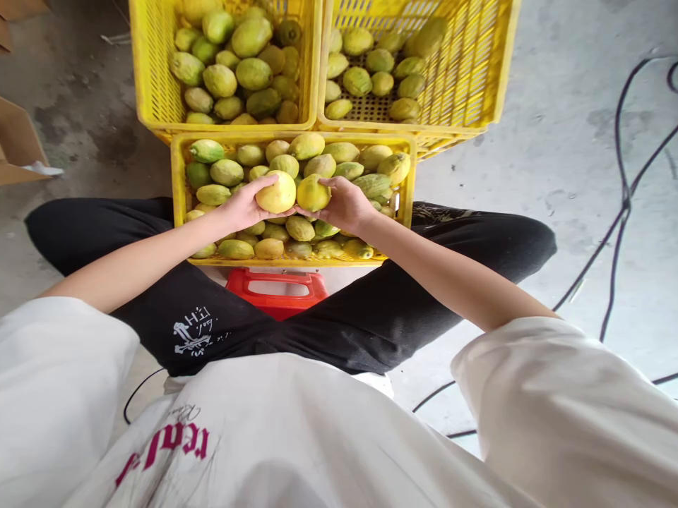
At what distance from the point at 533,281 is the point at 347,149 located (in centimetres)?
94.0

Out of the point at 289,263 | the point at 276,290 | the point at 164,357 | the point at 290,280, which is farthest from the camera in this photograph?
the point at 276,290

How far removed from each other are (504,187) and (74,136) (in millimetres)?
1352

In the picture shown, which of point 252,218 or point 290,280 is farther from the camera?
point 290,280

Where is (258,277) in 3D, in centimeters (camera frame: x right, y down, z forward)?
(-22.3, 8.7, 58.4)

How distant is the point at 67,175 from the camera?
47.2 cm

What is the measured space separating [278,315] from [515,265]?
1.171 ft

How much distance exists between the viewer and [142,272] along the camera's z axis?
185 millimetres

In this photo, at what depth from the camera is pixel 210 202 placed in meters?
0.40

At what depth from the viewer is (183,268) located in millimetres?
286

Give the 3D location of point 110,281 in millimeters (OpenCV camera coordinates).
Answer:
(-215, 36, 158)

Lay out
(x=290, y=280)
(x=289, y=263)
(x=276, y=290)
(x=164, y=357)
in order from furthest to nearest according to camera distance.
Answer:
(x=276, y=290), (x=290, y=280), (x=289, y=263), (x=164, y=357)

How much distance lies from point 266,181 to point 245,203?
4.9cm

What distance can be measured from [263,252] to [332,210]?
0.637ft

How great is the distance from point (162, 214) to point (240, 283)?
0.29 m

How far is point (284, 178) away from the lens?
0.30 meters

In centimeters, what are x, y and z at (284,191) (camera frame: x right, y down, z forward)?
(-7.7, -11.9, 30.4)

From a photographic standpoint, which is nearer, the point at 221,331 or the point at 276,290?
the point at 221,331

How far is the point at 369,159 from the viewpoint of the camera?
475mm

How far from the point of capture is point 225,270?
0.66 m

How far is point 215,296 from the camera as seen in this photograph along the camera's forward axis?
30.9cm

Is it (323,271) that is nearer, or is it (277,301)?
(277,301)

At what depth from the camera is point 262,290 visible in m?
0.69
